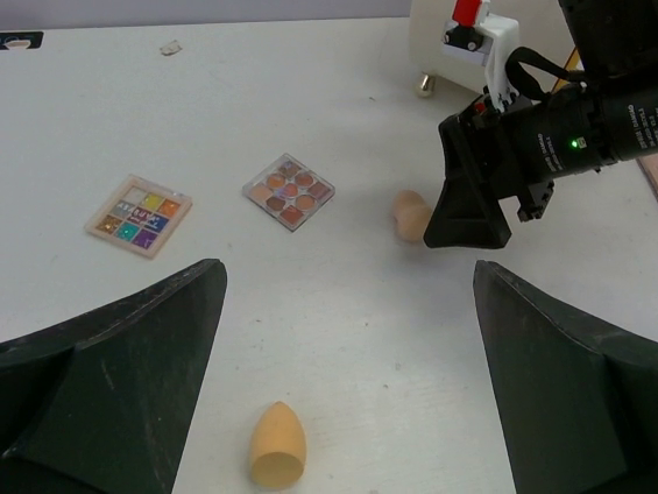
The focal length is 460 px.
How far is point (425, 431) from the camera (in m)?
0.362
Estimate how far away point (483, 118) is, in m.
0.311
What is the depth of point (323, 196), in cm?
47.6
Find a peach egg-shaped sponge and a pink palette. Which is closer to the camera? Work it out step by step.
Peach egg-shaped sponge: at (277, 440), depth ≈ 31.2 cm
Pink palette: at (291, 191), depth ≈ 47.3 cm
Depths: 31.2 < 47.3
Closer: peach egg-shaped sponge
